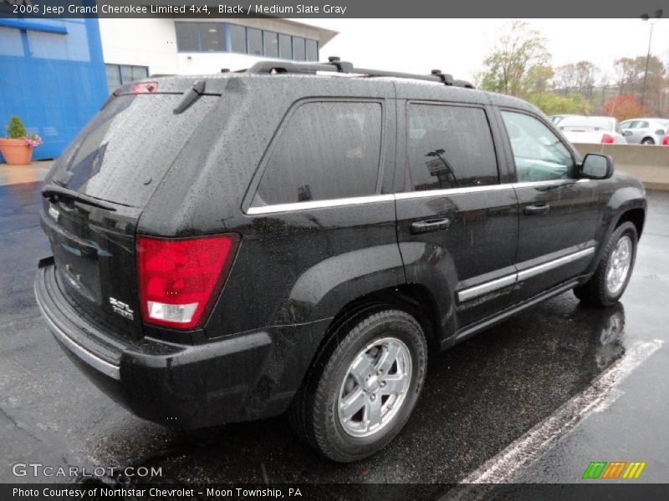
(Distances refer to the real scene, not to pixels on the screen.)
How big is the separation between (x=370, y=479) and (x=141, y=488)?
1.12 meters

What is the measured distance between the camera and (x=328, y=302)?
2.15m

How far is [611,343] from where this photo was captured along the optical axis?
151 inches

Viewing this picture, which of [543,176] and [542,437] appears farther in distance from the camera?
[543,176]

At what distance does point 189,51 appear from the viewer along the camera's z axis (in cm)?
2914

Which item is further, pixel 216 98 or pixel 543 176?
pixel 543 176

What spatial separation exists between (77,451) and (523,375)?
282cm

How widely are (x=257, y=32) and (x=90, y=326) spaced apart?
3319cm

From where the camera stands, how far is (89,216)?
2.14 metres

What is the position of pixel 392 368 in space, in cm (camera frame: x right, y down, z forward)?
(32, 65, 264)

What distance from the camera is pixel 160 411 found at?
1963mm

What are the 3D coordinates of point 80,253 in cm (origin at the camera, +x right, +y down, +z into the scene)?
(-121, 1, 229)

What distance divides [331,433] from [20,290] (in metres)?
4.01

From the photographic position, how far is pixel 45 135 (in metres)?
15.8

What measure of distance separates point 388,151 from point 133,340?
1507mm

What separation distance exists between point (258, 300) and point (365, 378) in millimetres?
808

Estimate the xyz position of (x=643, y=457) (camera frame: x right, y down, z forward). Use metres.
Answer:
(1.64, 1.10, 2.55)

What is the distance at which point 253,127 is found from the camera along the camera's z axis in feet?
6.61

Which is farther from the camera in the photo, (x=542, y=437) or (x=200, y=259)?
(x=542, y=437)

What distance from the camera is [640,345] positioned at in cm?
380

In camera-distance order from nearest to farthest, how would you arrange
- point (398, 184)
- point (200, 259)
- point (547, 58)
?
point (200, 259)
point (398, 184)
point (547, 58)

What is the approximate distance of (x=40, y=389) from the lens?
3100 millimetres

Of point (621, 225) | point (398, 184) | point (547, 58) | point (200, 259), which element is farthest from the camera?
point (547, 58)
